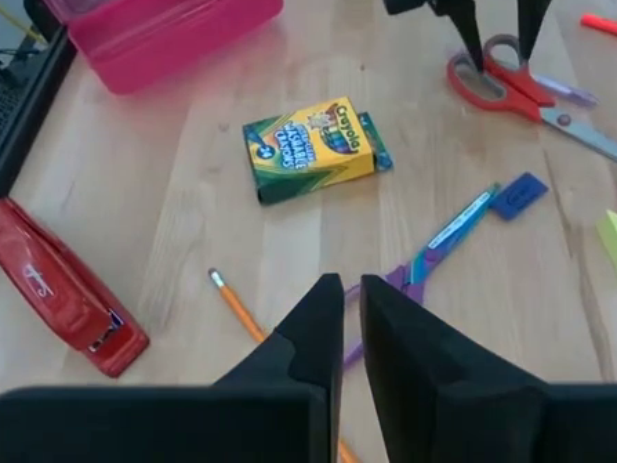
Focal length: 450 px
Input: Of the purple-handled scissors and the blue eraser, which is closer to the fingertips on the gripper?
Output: purple-handled scissors
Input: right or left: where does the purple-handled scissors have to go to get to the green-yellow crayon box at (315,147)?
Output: left
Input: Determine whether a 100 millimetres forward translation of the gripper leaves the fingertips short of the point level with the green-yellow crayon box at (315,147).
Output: yes
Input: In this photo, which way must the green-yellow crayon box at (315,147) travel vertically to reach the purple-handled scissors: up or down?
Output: down
